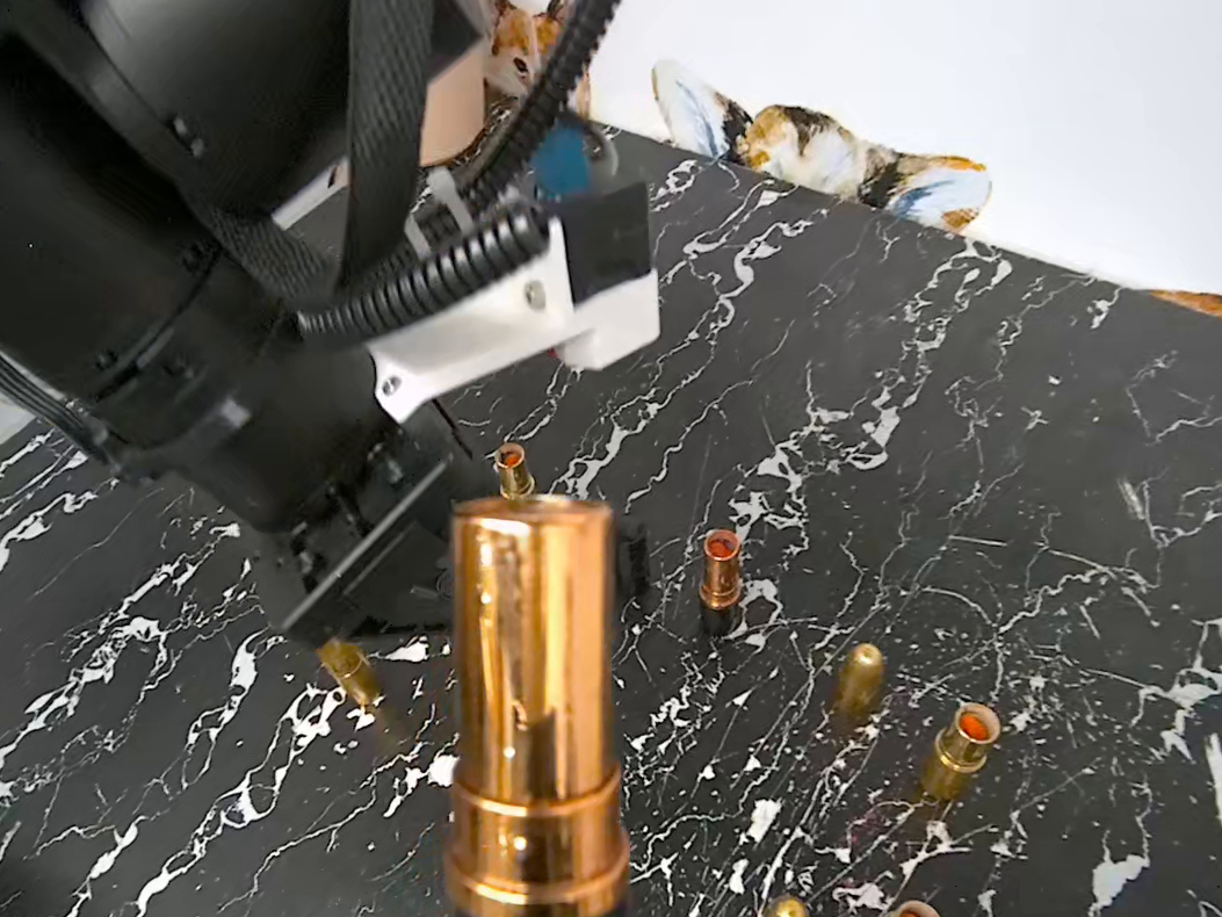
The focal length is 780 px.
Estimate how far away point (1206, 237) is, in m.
0.482
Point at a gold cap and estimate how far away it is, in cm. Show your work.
Location: (533, 847)
Edge pixels: (460, 713), (613, 713)
Size in pixels = 613 - 460 = 153 px
True size ≈ 1.4 cm
Distance from the camera = focal length × true size / size in pixels = 780 × 1.4 / 153 = 7.1 cm
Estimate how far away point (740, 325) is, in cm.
53.4
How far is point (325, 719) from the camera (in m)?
0.421
